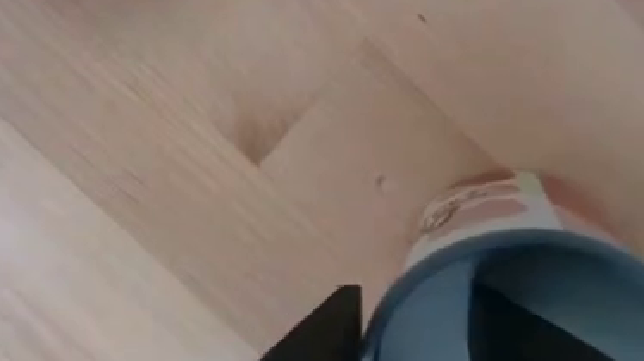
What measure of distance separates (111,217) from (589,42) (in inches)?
5.80

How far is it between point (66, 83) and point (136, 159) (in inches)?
1.20

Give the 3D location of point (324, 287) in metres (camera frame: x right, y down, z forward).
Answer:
(0.001, 0.032, 0.168)

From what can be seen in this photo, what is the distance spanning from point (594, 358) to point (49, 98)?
0.168 meters

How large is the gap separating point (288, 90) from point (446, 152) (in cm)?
4.7

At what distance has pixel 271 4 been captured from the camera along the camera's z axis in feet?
0.504

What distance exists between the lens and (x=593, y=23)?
133 mm

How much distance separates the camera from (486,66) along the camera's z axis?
142mm

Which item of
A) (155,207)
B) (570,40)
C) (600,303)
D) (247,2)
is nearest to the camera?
(600,303)

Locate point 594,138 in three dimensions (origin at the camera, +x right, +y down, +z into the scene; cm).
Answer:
(7.0, -1.1, 13.8)

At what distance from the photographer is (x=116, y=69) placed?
0.170m

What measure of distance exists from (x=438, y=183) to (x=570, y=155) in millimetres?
35

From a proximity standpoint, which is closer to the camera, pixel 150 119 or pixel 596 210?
pixel 596 210

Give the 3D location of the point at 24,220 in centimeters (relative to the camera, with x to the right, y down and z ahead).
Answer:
(-9.7, 1.4, 19.1)

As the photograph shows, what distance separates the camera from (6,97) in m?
0.183

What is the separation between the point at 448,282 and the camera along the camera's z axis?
104 millimetres

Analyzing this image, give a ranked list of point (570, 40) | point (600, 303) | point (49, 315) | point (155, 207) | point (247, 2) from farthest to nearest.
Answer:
point (49, 315), point (155, 207), point (247, 2), point (570, 40), point (600, 303)

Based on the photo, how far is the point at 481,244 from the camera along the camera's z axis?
0.313 ft

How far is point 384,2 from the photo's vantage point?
146 millimetres

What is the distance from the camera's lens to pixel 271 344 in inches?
6.95

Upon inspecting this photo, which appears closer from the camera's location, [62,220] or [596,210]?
[596,210]

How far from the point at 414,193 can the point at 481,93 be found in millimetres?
32

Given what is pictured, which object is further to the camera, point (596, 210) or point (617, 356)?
point (596, 210)
